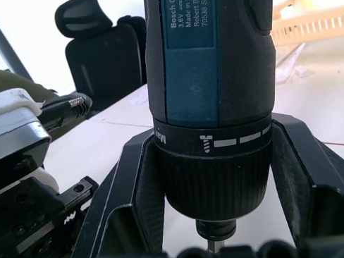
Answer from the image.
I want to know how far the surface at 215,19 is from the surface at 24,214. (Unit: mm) approx 123mm
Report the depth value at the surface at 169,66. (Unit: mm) I'd estimate 69mm.
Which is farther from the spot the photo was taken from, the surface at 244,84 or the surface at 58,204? The surface at 58,204.
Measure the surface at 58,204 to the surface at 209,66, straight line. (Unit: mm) I get 114mm.
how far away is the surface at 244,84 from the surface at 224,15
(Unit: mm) 17mm or so.
